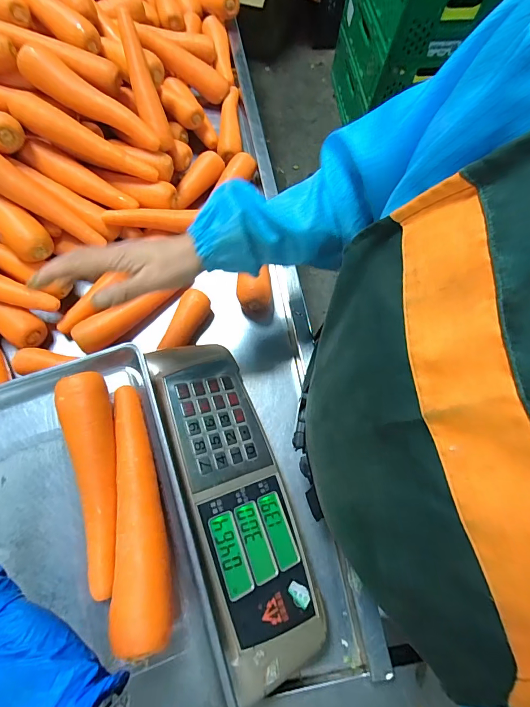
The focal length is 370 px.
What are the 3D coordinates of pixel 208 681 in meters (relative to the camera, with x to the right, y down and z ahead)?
(-0.046, 0.260, 0.314)

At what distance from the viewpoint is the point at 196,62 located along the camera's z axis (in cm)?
63.7

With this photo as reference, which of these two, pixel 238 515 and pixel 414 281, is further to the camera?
pixel 238 515

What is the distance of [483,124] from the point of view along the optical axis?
18.3 centimetres

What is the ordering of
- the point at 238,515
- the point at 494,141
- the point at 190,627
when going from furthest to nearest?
the point at 238,515 → the point at 190,627 → the point at 494,141

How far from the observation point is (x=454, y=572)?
0.20m

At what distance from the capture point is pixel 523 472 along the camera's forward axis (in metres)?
0.17

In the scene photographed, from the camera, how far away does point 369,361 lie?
0.24m

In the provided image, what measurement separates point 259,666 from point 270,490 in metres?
0.15

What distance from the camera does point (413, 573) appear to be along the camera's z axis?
223 millimetres

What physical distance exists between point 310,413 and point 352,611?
0.25 metres

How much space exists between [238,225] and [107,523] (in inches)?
10.95

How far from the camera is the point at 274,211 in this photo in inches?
13.63

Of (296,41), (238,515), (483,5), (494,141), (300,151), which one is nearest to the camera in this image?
(494,141)

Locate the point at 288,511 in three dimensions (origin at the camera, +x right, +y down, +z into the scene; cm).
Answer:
(2.5, 17.5, 43.2)

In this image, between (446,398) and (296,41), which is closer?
(446,398)

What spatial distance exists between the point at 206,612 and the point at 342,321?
0.26 meters

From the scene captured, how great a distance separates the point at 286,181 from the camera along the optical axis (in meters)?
1.61

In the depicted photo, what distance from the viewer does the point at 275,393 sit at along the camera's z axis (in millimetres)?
504

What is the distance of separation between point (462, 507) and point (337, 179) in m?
0.29

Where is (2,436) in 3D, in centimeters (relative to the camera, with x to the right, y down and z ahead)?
(-25.9, 8.0, 36.4)

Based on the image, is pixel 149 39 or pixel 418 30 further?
pixel 418 30

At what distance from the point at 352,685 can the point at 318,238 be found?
44.6 centimetres
